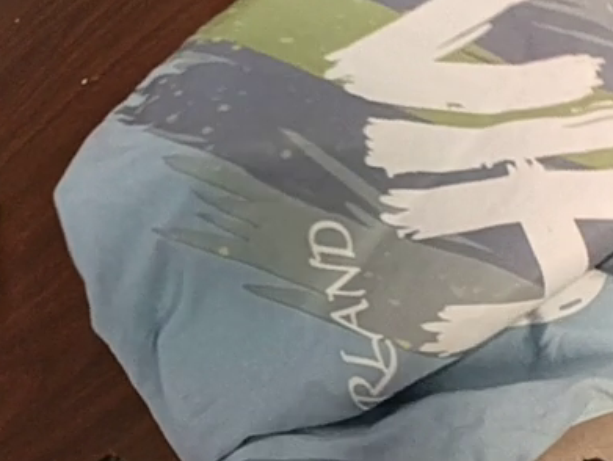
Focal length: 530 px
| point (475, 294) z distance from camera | 16.2 centimetres. |
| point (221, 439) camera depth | 16.9 centimetres. |
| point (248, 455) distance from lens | 16.0 centimetres. |
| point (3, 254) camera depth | 29.4 centimetres. |
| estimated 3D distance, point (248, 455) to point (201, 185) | 8.8 centimetres. |
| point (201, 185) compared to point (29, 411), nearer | Point (201, 185). |
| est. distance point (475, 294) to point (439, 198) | 3.9 centimetres. |
